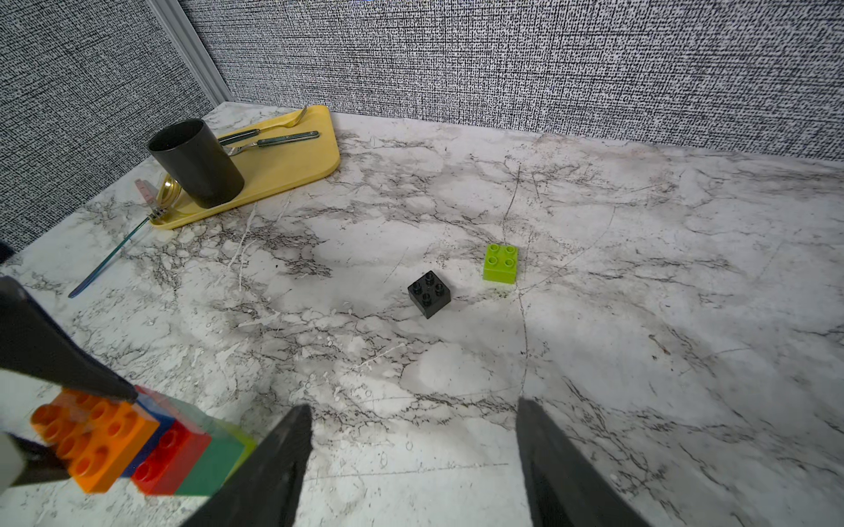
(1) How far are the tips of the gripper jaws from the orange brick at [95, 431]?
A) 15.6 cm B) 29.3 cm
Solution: A
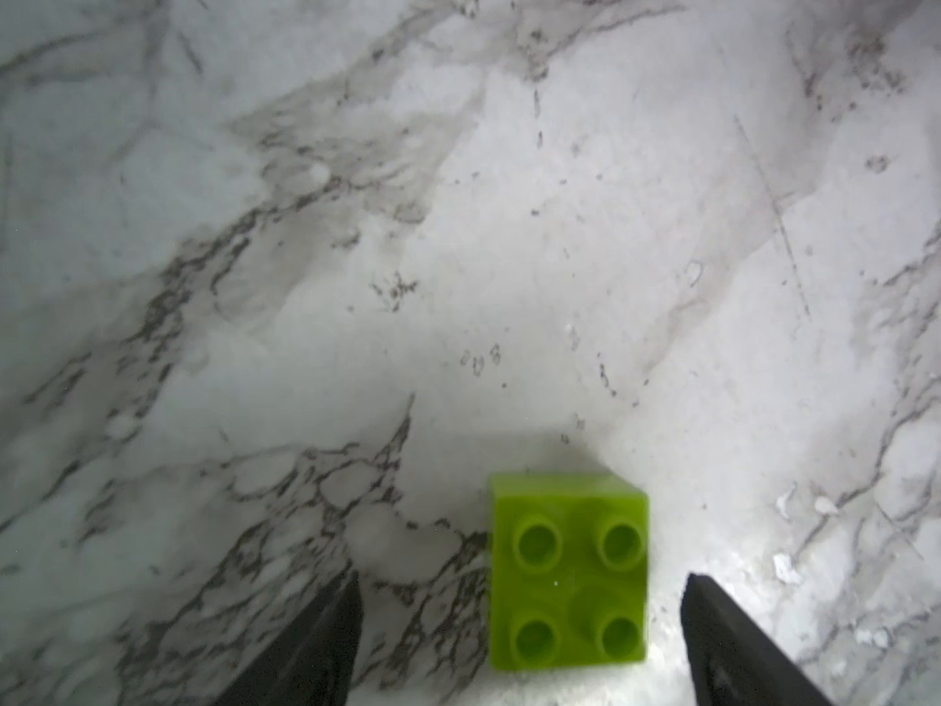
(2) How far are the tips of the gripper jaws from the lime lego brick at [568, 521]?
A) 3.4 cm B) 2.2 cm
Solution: B
